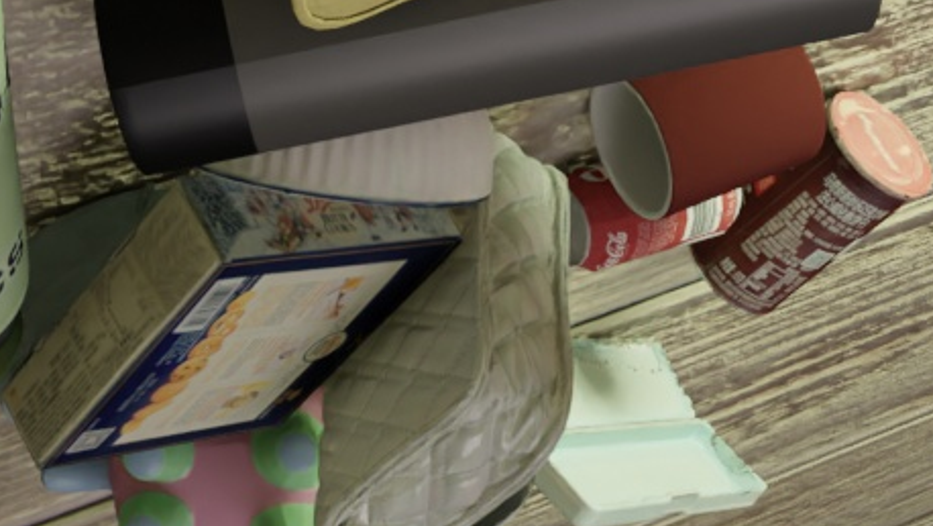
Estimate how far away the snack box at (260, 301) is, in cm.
76.5
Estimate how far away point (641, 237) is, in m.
0.939
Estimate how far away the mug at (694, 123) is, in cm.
89.1
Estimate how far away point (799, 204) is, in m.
1.014
